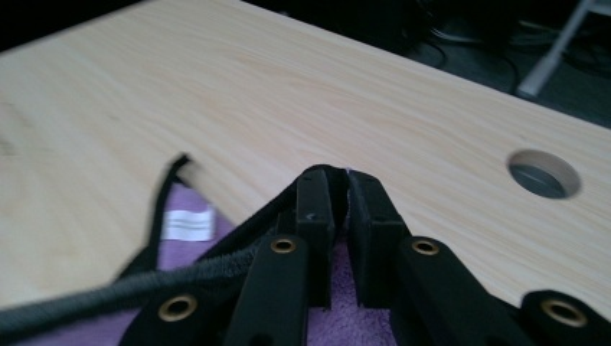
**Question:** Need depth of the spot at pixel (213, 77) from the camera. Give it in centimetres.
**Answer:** 33 centimetres.

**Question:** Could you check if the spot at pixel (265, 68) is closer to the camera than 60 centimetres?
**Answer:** Yes.

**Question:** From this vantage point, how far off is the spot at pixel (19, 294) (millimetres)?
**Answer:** 189 millimetres.

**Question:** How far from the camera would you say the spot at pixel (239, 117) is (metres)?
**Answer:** 0.29 metres.

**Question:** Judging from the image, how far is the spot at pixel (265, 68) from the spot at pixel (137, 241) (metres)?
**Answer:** 0.22 metres.

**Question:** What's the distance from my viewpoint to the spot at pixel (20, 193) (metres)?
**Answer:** 0.24 metres.

